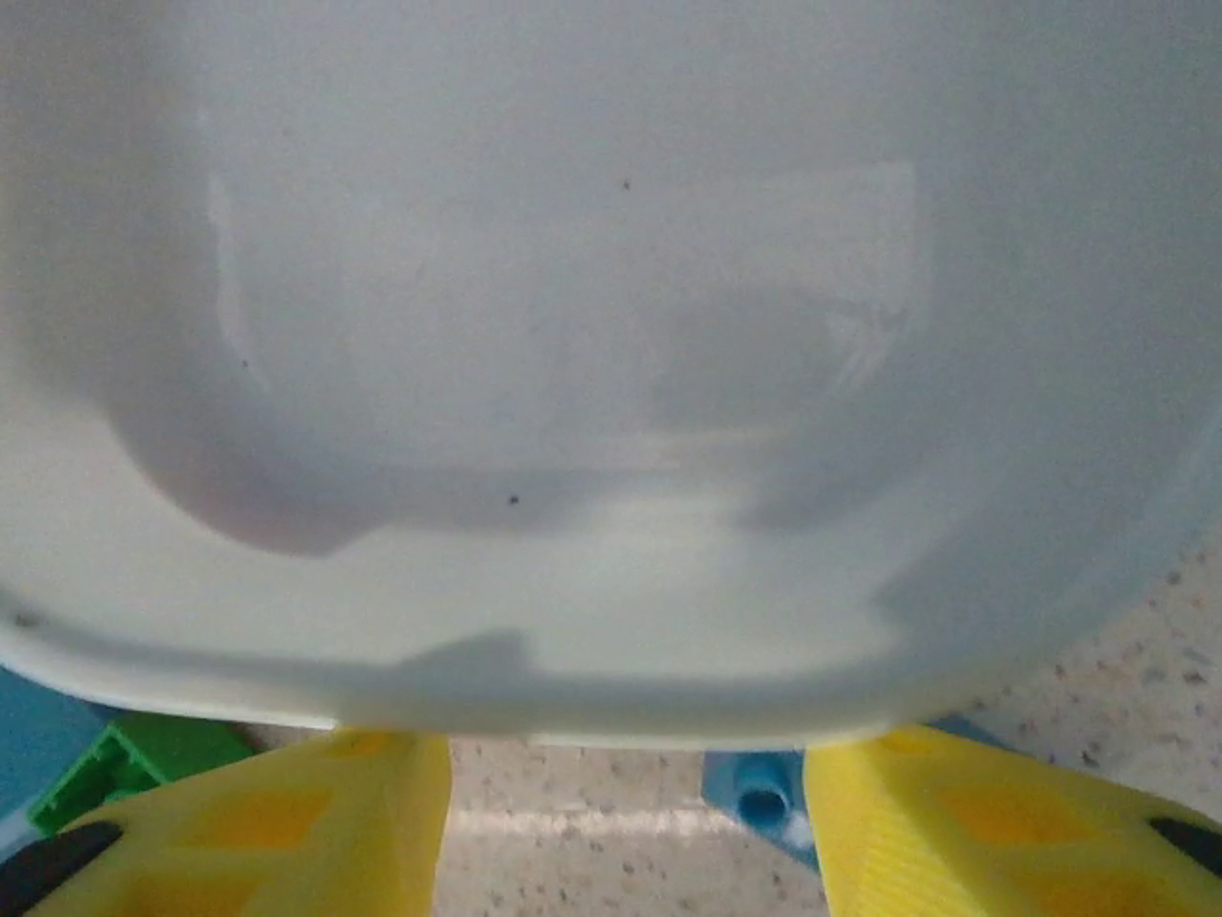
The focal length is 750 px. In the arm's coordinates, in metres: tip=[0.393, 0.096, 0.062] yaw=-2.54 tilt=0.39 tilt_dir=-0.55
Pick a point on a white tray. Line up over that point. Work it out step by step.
White tray: pixel (690, 371)
Spot straight below the gripper: (666, 620)
Gap right in the picture ≈ 0.004 m
Gap up in the picture ≈ 0.047 m
Picture right, in the arm's axes = (cos(yaw), sin(yaw)) = (cos(-2.54), sin(-2.54)) = (-0.824, -0.566)
Picture up, in the arm's axes = (-sin(yaw), cos(yaw)) = (0.566, -0.824)
Move = gap right · picture right + gap up · picture up = 0.004 · (-0.824, -0.566) + 0.047 · (0.566, -0.824) = (0.023, -0.041) m
New position = tip + move = (0.393, 0.096) + (0.023, -0.041) = (0.416, 0.055) m
Distance to move = √(0.023² + (-0.041)²) = 0.047 m
Lined up already (within 0.02 m)? 0.047 ≥ 0.02, so no
